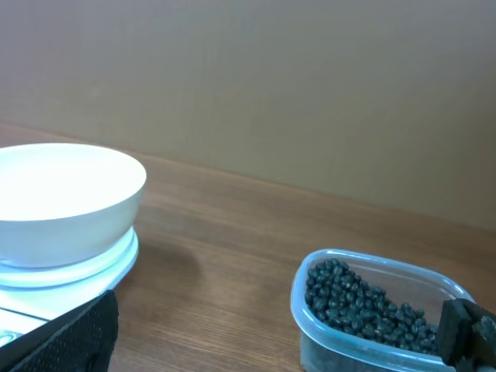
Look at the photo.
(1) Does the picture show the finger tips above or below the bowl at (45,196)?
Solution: below
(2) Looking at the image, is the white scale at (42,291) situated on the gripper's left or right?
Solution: left
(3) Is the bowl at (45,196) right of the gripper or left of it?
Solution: left
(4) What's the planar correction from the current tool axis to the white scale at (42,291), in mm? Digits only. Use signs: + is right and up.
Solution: (-211, -132)
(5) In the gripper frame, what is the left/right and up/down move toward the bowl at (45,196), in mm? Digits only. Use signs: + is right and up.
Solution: (-266, -93)
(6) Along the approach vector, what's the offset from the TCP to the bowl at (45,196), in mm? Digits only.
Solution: 265
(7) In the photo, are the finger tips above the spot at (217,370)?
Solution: yes
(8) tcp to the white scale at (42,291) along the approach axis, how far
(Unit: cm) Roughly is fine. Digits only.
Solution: 16
